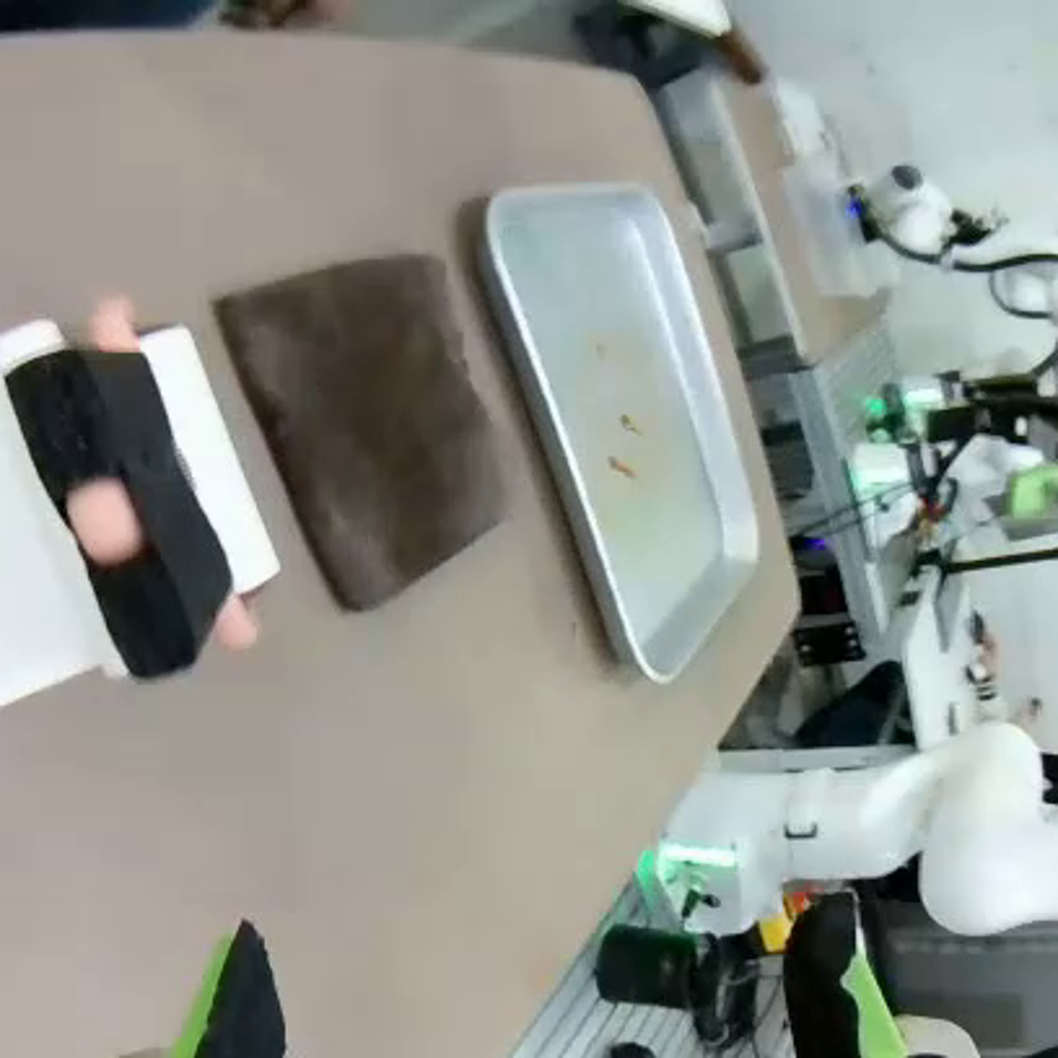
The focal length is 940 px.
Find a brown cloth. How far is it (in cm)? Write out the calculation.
Position in the image: (343, 351)
Edges: (324, 270), (424, 573)
Size in the image = √((424 - 324)² + (573 - 270)²) = 319 px
True size ≈ 16.8 cm
Distance from the camera = focal length × true size / size in the image = 940 × 16.8 / 319 = 49.5 cm
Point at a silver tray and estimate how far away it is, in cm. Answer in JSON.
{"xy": [597, 312], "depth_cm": 69.3}
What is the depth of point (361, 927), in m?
0.450
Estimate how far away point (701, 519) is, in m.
0.799
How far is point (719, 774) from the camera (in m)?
0.975
